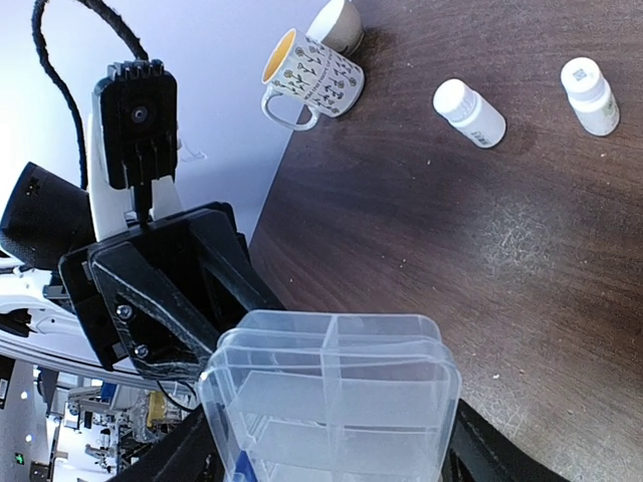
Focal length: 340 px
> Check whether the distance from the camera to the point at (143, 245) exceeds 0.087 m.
yes
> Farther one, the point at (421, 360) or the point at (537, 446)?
The point at (537, 446), by depth.
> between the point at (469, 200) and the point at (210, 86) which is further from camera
The point at (210, 86), it's more distant.
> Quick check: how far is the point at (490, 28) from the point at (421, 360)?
About 0.337 m apart.
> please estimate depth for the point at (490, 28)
It's 0.266 m away.
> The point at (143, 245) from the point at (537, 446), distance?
Straight line: 0.244 m.
